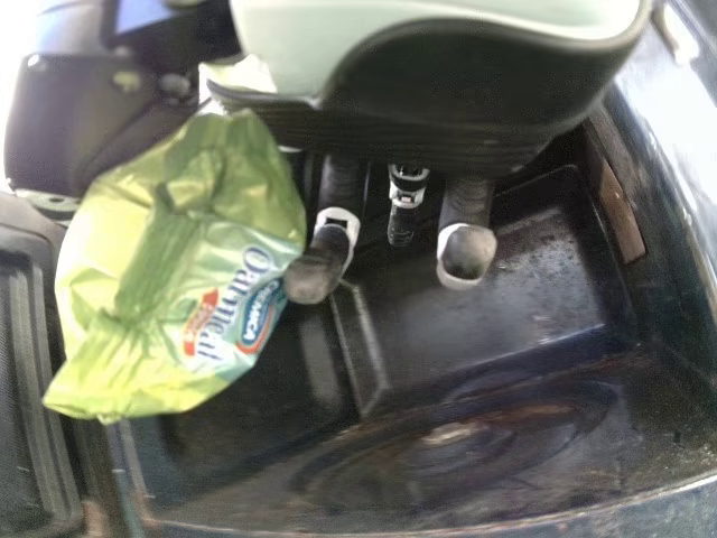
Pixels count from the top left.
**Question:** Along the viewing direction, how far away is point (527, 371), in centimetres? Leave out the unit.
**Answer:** 36.9

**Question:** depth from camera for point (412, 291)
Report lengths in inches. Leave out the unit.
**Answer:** 18.7

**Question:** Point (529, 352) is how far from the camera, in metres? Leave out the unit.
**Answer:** 0.387

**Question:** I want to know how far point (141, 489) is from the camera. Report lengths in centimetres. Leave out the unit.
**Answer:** 20.6

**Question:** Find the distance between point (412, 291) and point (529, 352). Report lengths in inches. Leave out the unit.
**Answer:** 6.0

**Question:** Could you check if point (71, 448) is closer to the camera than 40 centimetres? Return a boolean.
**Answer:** True

